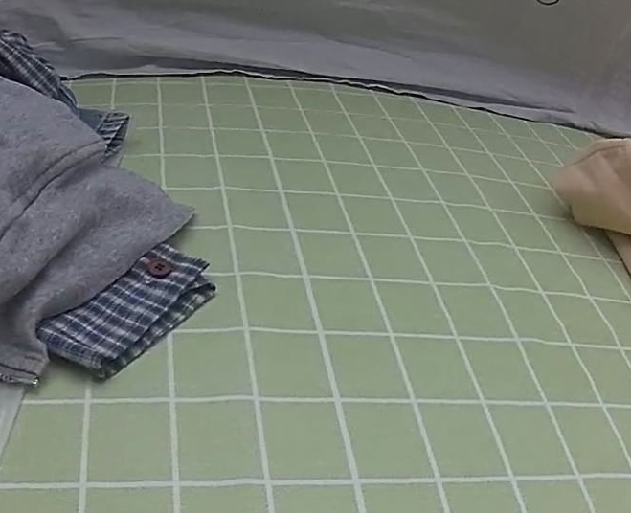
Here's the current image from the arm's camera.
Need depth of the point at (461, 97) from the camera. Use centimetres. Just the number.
68.5

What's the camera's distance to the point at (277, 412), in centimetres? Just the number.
31.6

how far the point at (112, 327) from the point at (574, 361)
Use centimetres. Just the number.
25.5

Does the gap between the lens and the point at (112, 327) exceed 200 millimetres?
Yes.

